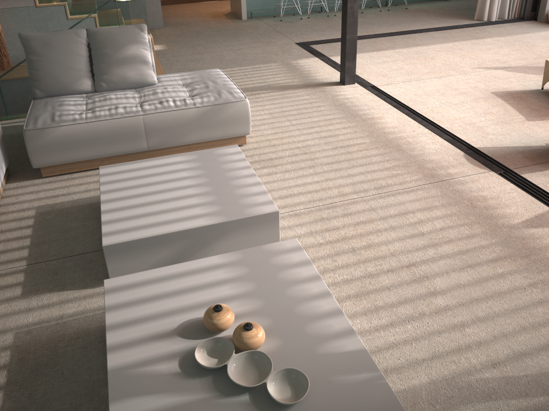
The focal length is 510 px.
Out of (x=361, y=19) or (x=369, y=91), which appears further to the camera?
(x=361, y=19)

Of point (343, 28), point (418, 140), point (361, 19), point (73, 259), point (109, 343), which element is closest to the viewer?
point (109, 343)

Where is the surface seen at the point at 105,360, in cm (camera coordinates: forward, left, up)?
(222, 71, -65)

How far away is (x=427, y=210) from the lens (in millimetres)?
3130

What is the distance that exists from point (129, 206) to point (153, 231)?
1.02ft

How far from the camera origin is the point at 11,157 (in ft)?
13.0

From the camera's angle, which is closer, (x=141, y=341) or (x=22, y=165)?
(x=141, y=341)

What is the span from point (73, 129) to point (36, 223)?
2.37 ft

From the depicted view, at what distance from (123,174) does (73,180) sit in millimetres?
680

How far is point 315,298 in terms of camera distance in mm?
2136

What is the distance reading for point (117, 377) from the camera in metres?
1.83

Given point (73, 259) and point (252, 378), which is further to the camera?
point (73, 259)

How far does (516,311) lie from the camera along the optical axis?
2.39 m

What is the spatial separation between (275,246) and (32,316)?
1187mm

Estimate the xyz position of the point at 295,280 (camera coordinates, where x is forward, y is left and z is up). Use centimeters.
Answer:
(224, -9, -32)

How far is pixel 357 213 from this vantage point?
3133 mm

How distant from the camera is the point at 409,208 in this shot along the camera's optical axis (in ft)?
10.3

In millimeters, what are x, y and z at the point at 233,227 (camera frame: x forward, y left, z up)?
(2677, 212, -113)

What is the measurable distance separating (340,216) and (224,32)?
523cm

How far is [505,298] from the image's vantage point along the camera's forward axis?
2460 millimetres

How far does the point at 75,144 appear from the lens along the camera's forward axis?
3540 millimetres

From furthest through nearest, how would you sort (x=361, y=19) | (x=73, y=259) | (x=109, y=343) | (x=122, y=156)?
(x=361, y=19) → (x=122, y=156) → (x=73, y=259) → (x=109, y=343)

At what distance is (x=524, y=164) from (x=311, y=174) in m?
1.53
